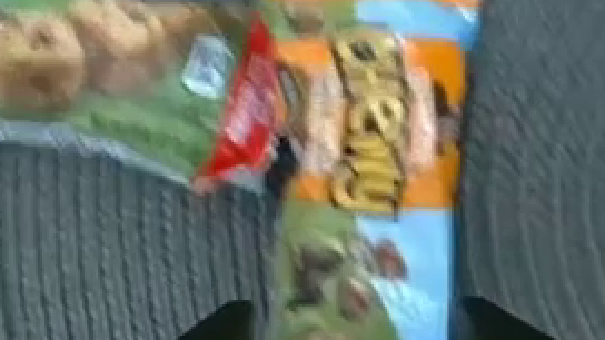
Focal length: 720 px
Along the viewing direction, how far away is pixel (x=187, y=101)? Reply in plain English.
The depth of pixel (x=187, y=101) is 136 millimetres.
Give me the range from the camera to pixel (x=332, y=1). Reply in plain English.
Pixel (x=332, y=1) has a depth from the camera of 133 millimetres.
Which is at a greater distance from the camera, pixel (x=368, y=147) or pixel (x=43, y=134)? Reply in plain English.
Measured from the camera, the farther of pixel (x=368, y=147) and pixel (x=43, y=134) is pixel (x=43, y=134).
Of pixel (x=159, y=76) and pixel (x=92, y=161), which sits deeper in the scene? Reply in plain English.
When pixel (x=159, y=76) and pixel (x=92, y=161) are compared by camera distance, the farther is pixel (x=92, y=161).
